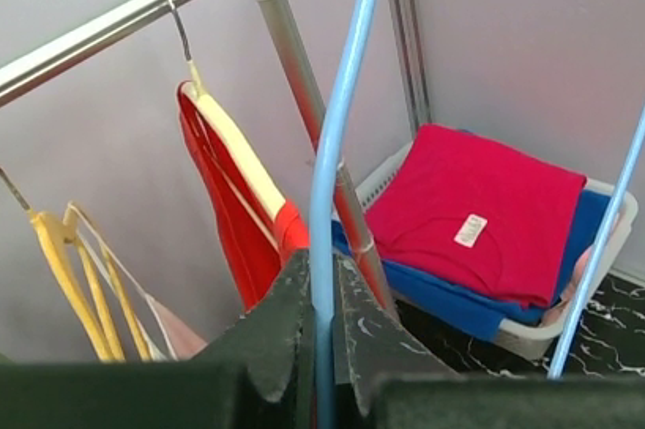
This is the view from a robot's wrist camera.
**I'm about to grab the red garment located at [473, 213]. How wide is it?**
24.3 cm

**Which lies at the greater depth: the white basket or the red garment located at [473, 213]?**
the red garment

